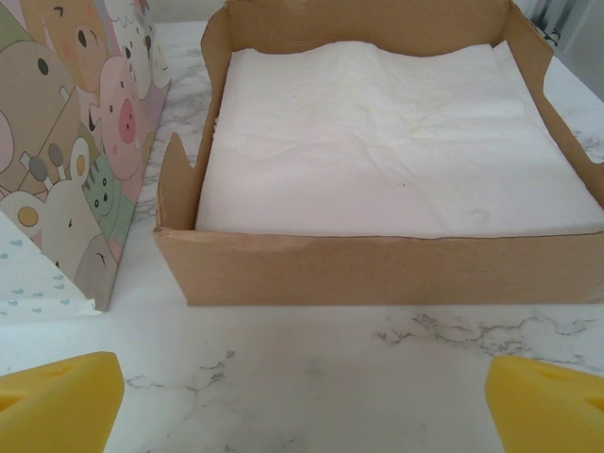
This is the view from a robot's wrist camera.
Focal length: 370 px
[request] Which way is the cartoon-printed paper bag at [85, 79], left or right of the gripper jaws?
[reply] Left.
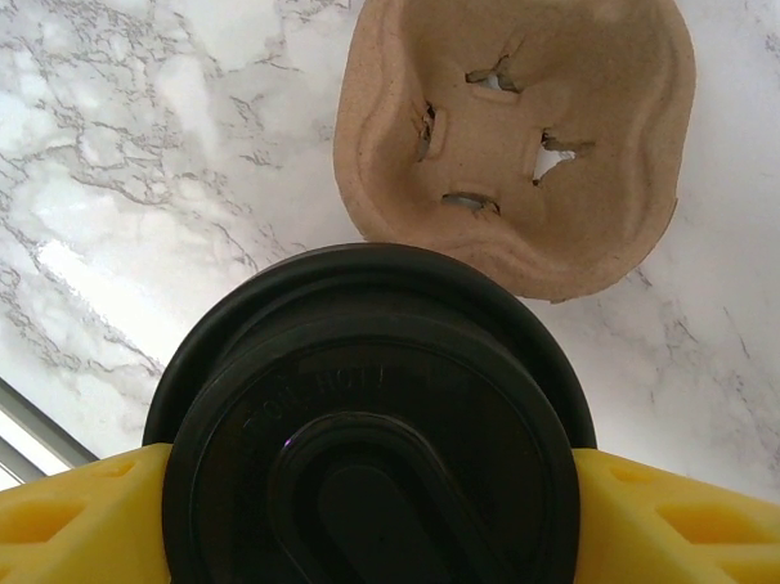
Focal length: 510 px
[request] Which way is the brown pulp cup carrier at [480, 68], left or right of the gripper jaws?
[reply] Right.
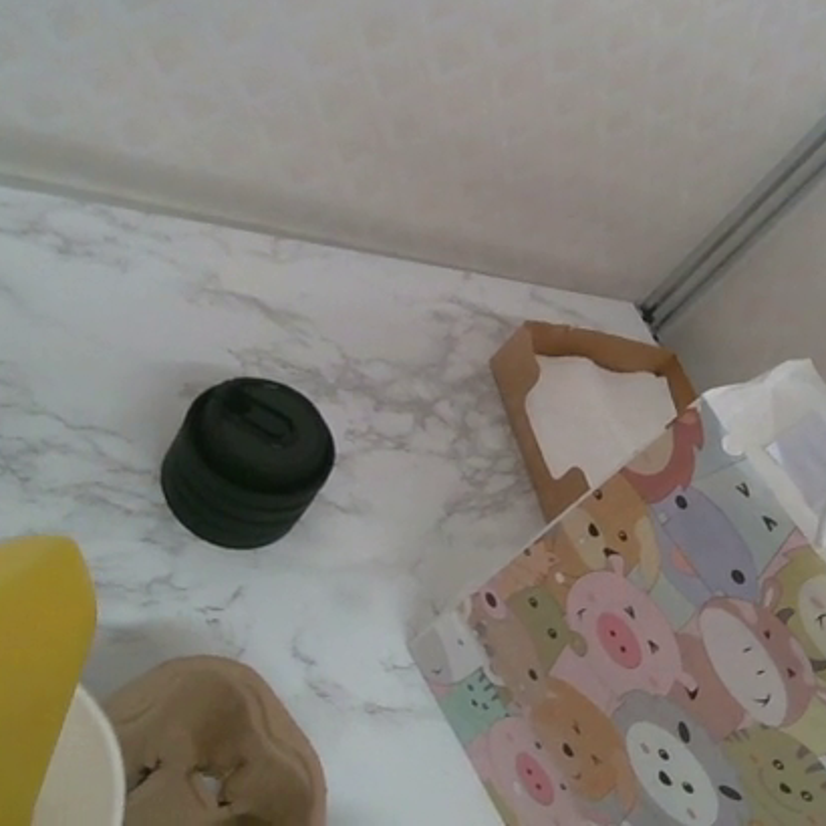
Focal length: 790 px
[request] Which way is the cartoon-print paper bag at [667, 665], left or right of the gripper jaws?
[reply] Right.
